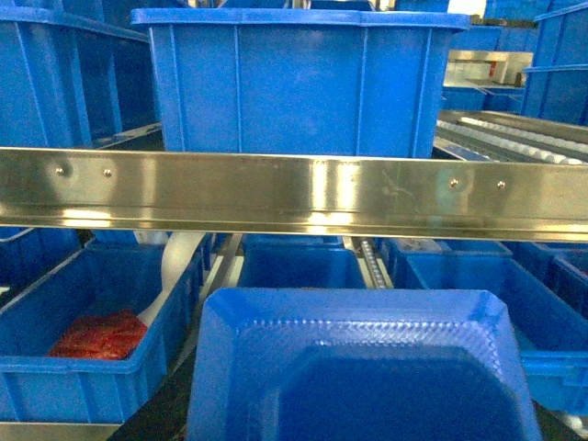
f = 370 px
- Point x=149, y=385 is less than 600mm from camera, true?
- No
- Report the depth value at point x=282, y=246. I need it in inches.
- 44.3in
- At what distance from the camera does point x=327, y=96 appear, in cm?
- 40.9cm
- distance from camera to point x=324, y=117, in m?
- 0.419m
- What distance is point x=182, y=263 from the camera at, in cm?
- 103.1cm
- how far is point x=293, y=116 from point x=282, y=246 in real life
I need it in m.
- 0.732m
